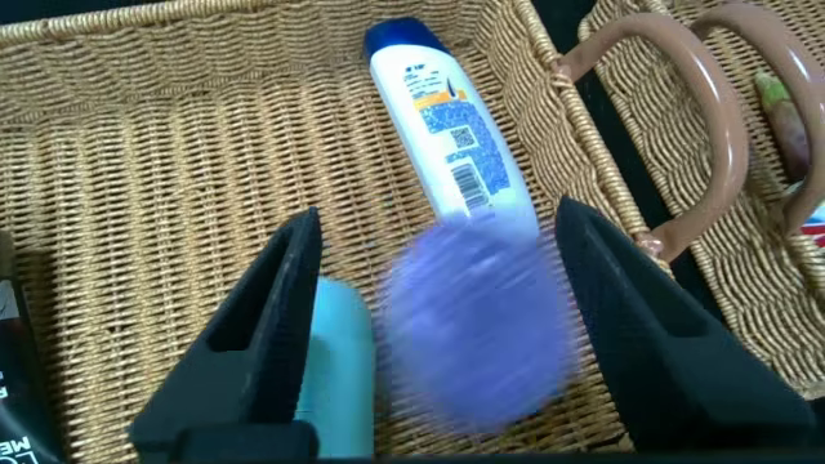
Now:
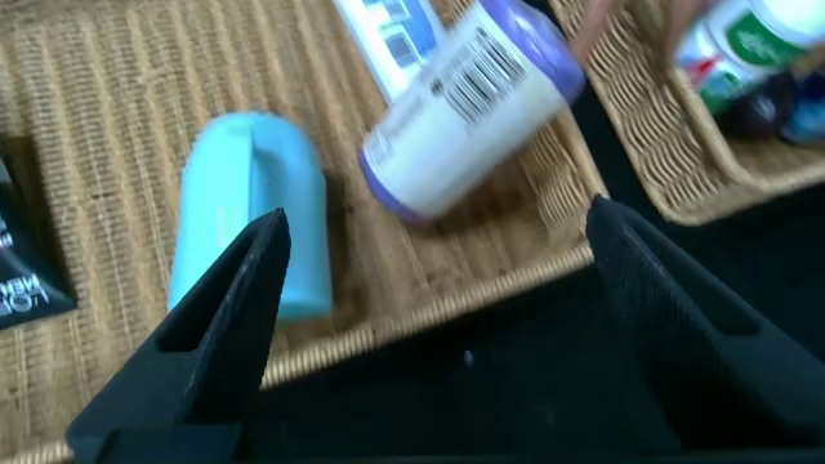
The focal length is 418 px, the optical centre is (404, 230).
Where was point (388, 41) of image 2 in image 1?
[456, 176]
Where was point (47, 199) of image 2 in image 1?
[56, 329]
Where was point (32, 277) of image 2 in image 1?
[23, 440]
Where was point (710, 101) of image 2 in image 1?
out of view
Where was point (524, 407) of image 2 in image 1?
out of view
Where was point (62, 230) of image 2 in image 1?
[68, 368]
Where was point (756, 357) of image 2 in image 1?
on the gripper
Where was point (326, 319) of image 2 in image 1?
out of view
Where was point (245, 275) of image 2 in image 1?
on the gripper
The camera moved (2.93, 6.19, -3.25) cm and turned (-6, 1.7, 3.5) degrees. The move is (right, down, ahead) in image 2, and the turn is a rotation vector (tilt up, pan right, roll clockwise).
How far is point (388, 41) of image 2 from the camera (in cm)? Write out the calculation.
Match in image 1: (456, 176)
Lens distortion: small
Without the rotation = (456, 176) rotated by (6, -1.7, -3.5) degrees = (440, 128)
Shift in y = 128 − 41 = 87 px
Pixels from centre = 128 − 230 = -102 px
Depth = (focal length × move down − pixels from centre × move ahead) / shift = (418 × 6.19 − (-102) × (-3.25)) / 87 = (2587.42 − 331.5) / 87 = 2255.92 / 87 = 25.9 cm
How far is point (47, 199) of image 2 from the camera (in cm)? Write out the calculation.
Match in image 1: (56, 329)
Lens distortion: small
Without the rotation = (56, 329) rotated by (6, -1.7, -3.5) degrees = (48, 307)
Shift in y = 307 − 199 = 108 px
Pixels from centre = 307 − 230 = 77 px
Depth = (focal length × move down − pixels from centre × move ahead) / shift = (418 × 6.19 − 77 × (-3.25)) / 108 = (2587.42 − (-250.25)) / 108 = 2837.67 / 108 = 26.3 cm
